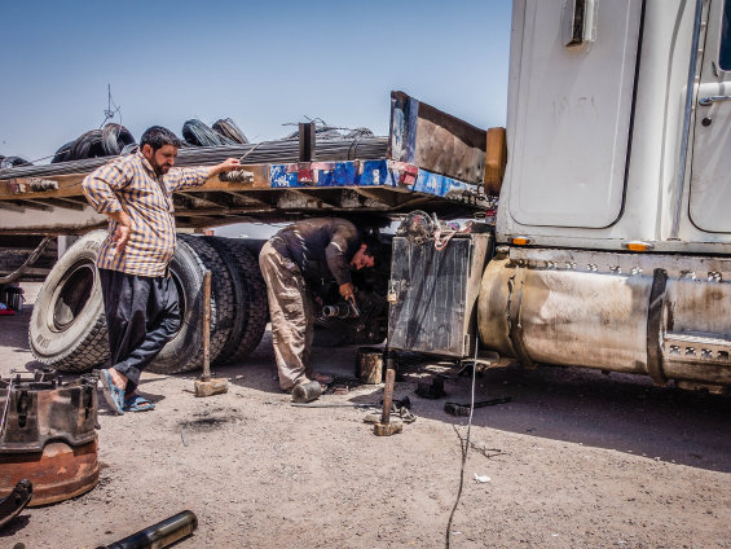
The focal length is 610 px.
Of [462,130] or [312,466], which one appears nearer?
[312,466]

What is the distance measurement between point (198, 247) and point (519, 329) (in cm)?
280

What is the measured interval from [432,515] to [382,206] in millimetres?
2502

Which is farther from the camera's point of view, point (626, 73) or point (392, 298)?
point (392, 298)

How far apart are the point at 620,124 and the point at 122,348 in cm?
330

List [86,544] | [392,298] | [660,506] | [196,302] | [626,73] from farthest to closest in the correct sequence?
[196,302]
[392,298]
[626,73]
[660,506]
[86,544]

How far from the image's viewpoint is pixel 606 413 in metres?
4.07

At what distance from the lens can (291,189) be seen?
4575 millimetres

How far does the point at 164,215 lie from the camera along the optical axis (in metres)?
3.99

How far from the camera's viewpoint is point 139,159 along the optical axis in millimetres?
3857

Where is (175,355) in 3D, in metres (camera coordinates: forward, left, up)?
(4.88, 1.52, -0.65)

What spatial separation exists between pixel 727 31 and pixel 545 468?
2.48 m

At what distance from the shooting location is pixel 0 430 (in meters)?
2.37

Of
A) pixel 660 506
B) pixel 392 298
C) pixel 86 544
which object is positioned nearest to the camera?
pixel 86 544

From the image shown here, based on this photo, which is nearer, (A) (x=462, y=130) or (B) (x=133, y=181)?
(B) (x=133, y=181)

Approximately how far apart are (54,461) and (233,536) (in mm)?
813

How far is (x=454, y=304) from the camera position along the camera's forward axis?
384 cm

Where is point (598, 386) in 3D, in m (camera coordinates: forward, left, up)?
(4.85, -1.85, -0.89)

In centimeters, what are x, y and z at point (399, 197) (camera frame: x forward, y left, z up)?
(448, -25, 57)

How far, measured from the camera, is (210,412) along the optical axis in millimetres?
3903

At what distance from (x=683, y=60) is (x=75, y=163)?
511 centimetres

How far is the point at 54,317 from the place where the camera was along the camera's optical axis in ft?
17.6

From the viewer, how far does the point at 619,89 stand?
3422 mm
